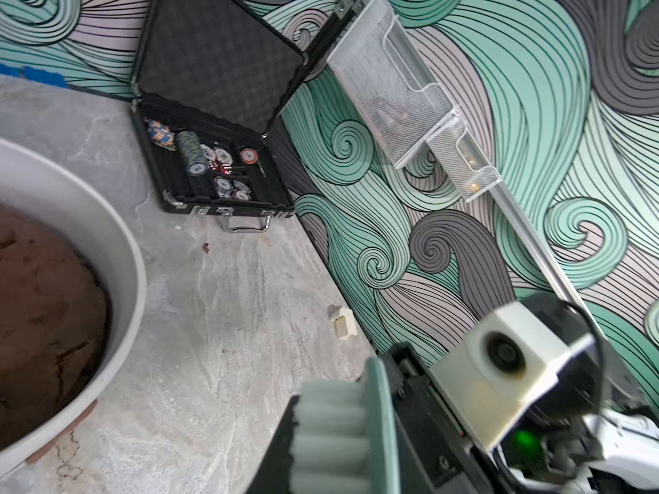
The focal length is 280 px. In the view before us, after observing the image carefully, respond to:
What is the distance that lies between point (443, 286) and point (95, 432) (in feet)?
2.10

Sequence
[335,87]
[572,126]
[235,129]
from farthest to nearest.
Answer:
[335,87] → [235,129] → [572,126]

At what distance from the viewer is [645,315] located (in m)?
0.49

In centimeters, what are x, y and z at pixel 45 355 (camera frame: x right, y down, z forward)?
(-20.2, 7.2, 20.4)

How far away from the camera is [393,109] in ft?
1.80

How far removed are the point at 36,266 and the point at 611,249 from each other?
80.6 centimetres

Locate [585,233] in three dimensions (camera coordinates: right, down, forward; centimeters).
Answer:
(49.2, -2.5, 51.4)

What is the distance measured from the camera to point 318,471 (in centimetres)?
6.3

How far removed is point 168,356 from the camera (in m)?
0.36

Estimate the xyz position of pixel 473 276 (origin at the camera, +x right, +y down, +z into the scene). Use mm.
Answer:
(332, 64, 624)

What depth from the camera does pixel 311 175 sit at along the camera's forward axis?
0.78 meters

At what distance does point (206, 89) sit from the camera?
55.7 cm

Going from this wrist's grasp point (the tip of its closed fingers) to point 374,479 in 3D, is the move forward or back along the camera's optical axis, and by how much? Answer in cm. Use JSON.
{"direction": "back", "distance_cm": 3.3}

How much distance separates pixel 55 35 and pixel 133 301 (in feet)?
1.52

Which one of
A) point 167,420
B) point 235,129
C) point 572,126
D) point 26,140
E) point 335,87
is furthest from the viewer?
point 335,87

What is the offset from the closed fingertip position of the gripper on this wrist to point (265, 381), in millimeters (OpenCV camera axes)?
(-105, 150, 350)

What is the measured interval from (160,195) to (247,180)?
0.19 metres

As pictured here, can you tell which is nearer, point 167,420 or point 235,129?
point 167,420

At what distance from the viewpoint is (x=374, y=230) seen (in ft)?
2.36

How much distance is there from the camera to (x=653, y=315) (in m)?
0.49

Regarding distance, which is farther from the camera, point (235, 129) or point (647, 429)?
point (235, 129)

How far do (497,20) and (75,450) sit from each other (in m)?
0.85

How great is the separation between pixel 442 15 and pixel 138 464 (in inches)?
32.83

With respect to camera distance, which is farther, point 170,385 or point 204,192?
point 204,192

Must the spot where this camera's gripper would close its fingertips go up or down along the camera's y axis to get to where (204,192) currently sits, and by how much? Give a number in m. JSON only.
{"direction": "up", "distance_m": 0.143}

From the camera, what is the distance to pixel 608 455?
0.21 m

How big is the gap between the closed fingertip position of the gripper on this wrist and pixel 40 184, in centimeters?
27.9
